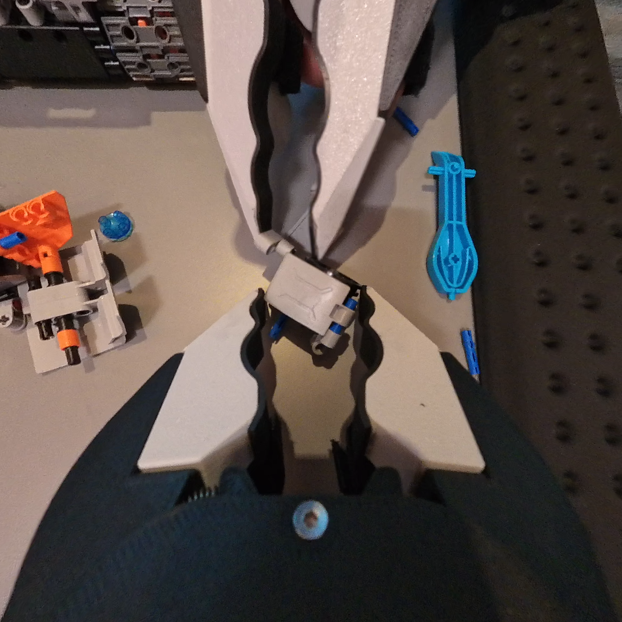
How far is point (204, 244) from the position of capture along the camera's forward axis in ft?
0.538

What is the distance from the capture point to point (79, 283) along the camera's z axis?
14.3 centimetres

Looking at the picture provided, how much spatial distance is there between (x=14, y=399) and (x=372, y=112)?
20.3 centimetres

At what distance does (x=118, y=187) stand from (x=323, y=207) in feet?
0.414

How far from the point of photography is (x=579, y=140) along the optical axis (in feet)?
0.569

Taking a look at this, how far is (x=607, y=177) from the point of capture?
168 mm

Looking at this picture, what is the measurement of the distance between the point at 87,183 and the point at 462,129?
234 millimetres

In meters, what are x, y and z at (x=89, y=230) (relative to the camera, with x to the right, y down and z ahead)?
(-0.122, -0.044, 0.161)

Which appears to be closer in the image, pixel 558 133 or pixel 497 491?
pixel 497 491

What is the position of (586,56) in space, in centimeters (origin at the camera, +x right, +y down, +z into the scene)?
(17.9, -16.5, 19.1)

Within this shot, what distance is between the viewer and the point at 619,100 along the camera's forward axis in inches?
50.69

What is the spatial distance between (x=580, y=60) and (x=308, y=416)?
0.281 meters

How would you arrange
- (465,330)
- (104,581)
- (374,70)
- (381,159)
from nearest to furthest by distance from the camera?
(104,581)
(374,70)
(465,330)
(381,159)

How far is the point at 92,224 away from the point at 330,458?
0.180m

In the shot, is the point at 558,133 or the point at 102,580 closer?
the point at 102,580

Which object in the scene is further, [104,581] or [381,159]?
[381,159]

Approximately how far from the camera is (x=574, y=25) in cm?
19.8

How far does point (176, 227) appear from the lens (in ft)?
0.543

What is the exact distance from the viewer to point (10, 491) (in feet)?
0.421

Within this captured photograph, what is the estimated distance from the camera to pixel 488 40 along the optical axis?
0.632ft

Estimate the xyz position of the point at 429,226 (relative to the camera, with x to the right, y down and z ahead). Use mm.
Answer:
(72, -51, 176)

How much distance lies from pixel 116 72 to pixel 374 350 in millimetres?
216

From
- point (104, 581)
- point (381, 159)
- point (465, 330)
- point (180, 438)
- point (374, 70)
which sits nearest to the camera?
point (104, 581)
